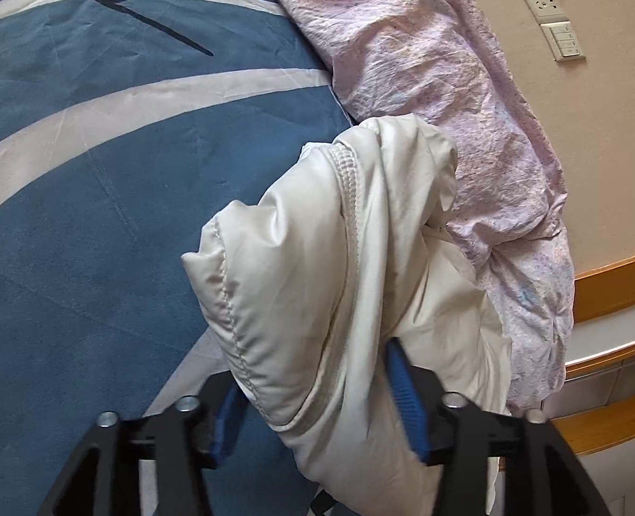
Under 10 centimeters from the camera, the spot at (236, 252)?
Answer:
yep
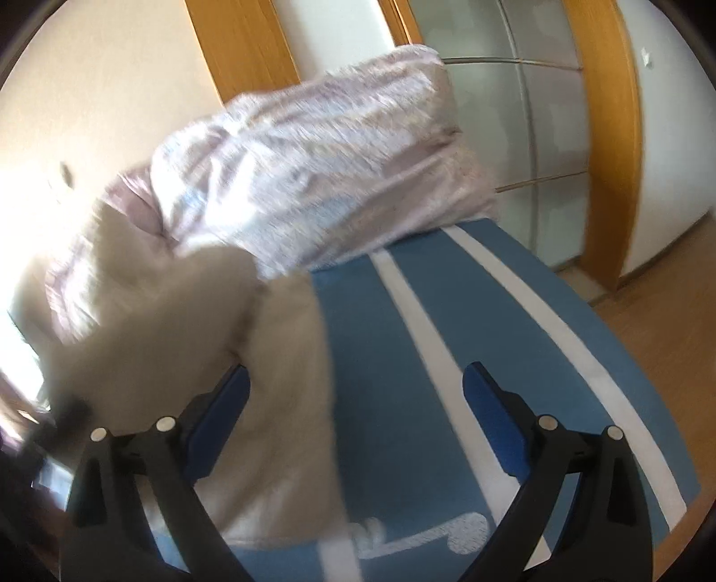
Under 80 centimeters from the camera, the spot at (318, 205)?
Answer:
yep
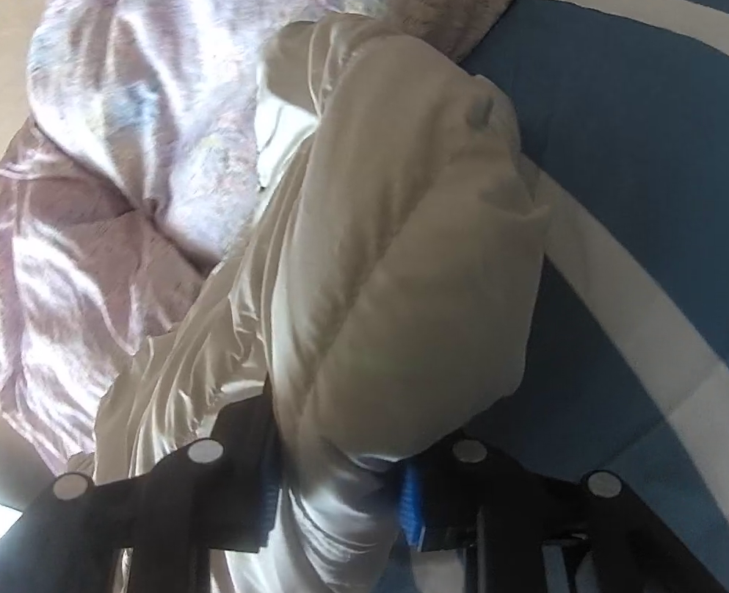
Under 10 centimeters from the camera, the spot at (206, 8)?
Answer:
nope
